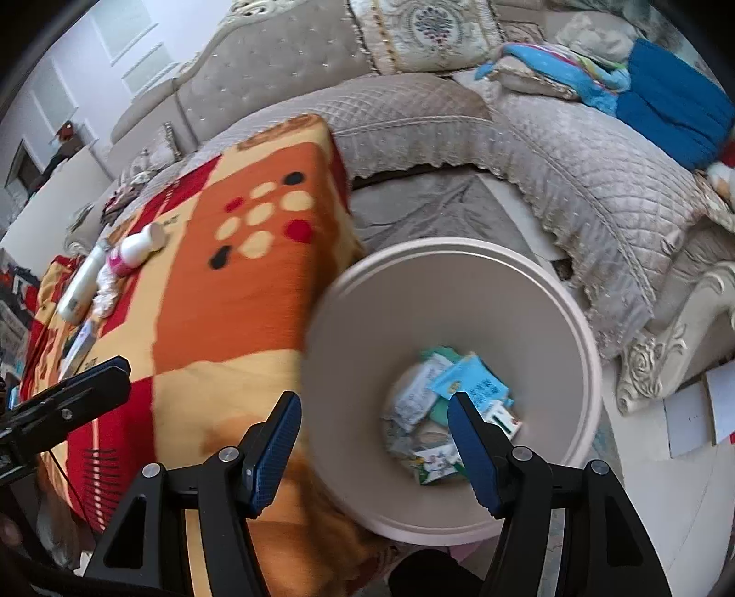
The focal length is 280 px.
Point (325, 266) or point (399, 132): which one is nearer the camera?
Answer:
point (325, 266)
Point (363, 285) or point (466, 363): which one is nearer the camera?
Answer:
point (363, 285)
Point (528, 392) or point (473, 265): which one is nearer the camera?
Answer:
point (473, 265)
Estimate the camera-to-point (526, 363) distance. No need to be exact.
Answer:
approximately 30 centimetres
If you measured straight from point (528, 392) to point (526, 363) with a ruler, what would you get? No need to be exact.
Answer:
approximately 5 centimetres
